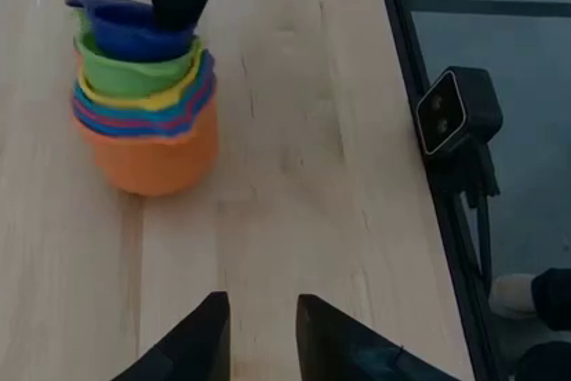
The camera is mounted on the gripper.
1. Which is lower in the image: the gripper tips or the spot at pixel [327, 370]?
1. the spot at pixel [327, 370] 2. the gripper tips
1. the spot at pixel [327, 370]
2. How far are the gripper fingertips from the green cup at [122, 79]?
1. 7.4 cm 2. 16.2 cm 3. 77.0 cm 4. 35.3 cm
2. 16.2 cm
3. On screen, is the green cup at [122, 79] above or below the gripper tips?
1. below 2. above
2. above
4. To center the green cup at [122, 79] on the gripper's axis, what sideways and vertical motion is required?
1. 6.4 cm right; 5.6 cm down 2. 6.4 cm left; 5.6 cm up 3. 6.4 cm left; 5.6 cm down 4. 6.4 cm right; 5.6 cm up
2. 6.4 cm left; 5.6 cm up
